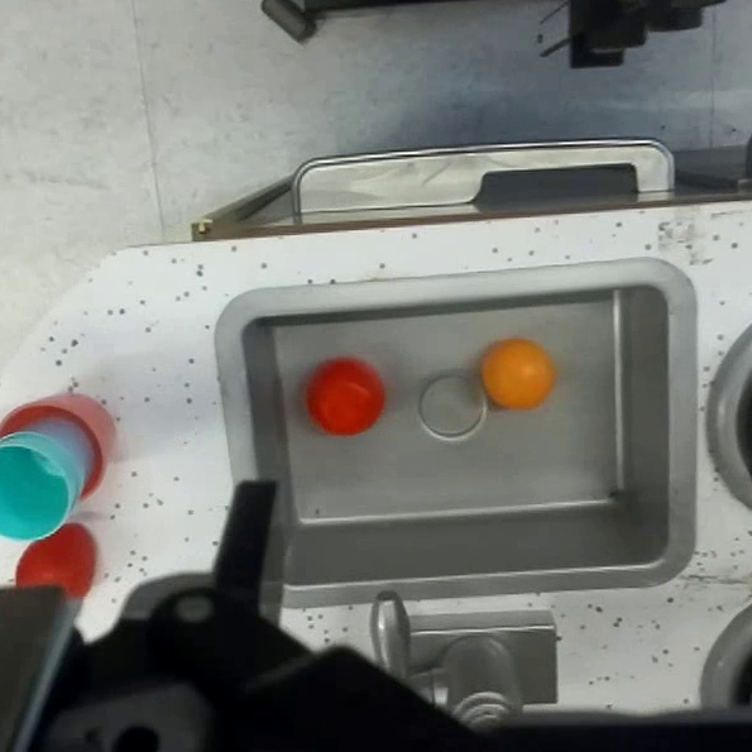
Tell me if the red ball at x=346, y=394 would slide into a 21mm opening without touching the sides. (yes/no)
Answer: No
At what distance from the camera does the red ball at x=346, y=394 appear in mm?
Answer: 535
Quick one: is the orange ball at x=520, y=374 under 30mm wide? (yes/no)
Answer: No
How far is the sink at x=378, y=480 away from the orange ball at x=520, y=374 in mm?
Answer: 114
